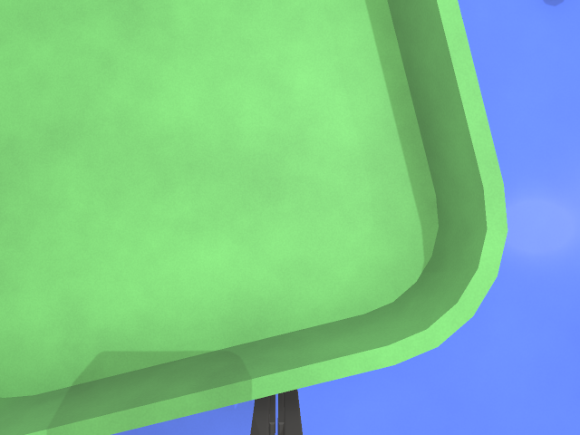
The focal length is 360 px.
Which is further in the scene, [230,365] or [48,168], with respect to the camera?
[48,168]

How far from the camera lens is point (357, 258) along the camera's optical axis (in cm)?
17.5

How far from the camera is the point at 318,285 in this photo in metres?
0.175

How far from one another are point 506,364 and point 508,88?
0.446 feet

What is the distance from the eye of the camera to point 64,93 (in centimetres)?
17.6

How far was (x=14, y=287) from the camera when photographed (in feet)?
0.577

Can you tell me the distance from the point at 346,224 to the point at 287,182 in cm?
3.5

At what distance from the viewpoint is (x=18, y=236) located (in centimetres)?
17.6

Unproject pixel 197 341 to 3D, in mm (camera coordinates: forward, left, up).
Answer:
(175, 45, -60)

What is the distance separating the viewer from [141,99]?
0.176 m

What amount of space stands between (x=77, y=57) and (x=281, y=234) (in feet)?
0.431

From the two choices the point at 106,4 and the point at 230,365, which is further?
the point at 106,4

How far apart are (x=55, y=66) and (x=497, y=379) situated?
10.41 inches

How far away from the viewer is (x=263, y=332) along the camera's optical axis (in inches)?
6.89

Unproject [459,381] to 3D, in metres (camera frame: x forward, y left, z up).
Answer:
(0.178, -0.083, -0.080)

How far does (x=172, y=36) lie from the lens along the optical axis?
17.6 cm

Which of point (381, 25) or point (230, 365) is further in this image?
point (381, 25)
